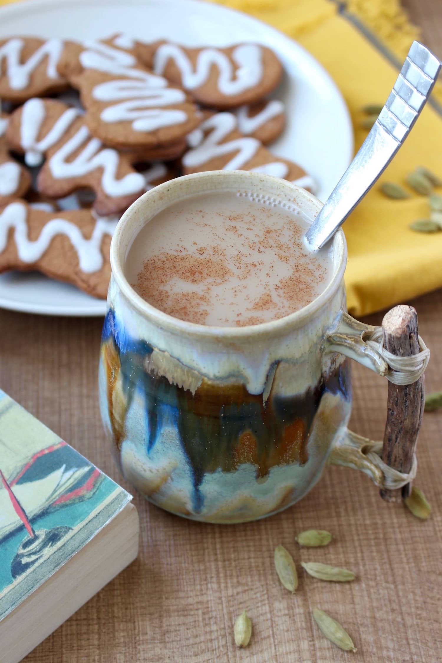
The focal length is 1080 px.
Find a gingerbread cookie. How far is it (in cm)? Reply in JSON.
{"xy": [74, 156], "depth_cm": 53.9}
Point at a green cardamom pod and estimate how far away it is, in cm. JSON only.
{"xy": [327, 572], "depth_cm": 42.6}
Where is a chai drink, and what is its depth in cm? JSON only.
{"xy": [227, 260], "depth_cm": 39.5}
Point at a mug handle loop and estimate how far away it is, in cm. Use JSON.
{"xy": [403, 397], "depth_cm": 38.4}
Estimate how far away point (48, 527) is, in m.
0.39
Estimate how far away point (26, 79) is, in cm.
57.1
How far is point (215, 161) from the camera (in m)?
0.55
